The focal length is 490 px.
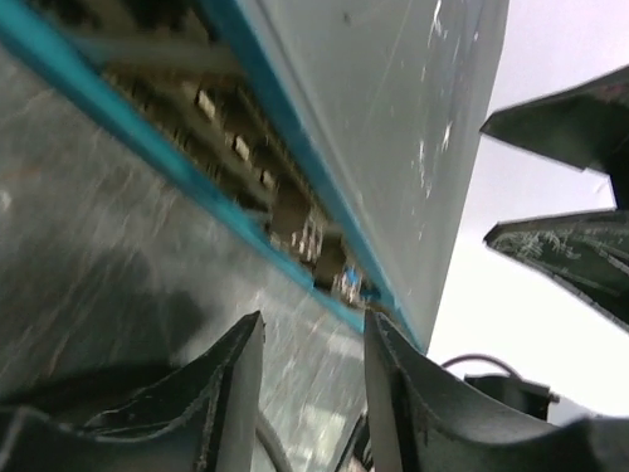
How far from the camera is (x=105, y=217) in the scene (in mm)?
99

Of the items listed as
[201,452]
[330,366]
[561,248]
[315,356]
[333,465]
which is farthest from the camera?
[333,465]

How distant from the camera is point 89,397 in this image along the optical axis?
101 mm

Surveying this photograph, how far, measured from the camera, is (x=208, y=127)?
0.088 m

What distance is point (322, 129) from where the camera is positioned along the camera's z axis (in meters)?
0.081

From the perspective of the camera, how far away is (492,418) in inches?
2.86

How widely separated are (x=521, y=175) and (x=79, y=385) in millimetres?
644

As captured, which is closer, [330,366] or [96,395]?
[96,395]

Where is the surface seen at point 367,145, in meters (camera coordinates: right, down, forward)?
(0.011, -0.019, 0.107)

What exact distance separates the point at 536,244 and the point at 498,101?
473mm

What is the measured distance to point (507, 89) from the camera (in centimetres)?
61.0

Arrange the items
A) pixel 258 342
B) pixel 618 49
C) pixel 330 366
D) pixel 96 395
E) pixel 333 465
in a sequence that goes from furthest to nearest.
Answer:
pixel 618 49
pixel 333 465
pixel 330 366
pixel 258 342
pixel 96 395

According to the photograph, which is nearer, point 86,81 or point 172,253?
point 86,81

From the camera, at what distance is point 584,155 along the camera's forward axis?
259 millimetres

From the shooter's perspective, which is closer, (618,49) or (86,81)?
(86,81)

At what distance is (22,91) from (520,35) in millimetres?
619

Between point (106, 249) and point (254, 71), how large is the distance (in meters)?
0.056

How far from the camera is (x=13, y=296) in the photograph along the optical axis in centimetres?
8.2

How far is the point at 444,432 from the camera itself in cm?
6.2

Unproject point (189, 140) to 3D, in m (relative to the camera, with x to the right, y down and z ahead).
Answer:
(-0.026, -0.020, 0.105)

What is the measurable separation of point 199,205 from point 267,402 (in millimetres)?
105

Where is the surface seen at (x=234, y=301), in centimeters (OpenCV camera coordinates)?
(-2.6, 2.1, 15.8)

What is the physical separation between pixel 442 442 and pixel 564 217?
0.531ft
